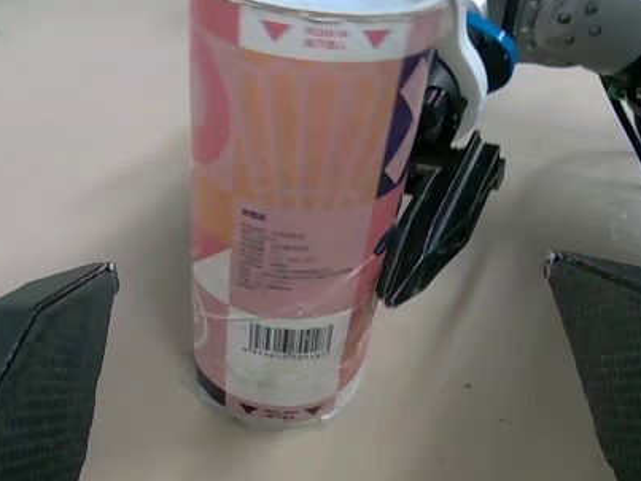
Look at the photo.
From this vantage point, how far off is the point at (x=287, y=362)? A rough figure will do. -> From where the picture was taken, the point at (x=287, y=362) is about 7 inches away.
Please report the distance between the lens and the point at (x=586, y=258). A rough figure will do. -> Along the camera's viewing axis, the point at (x=586, y=258) is 4 inches out.
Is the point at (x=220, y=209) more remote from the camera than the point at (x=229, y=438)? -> No.
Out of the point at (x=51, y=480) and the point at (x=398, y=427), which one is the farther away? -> Ranking the point at (x=51, y=480) and the point at (x=398, y=427) by depth, the farther comes out as the point at (x=398, y=427).
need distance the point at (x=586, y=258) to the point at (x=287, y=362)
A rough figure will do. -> In the real scene, the point at (x=586, y=258) and the point at (x=287, y=362) are separated by 4 inches, point to point.
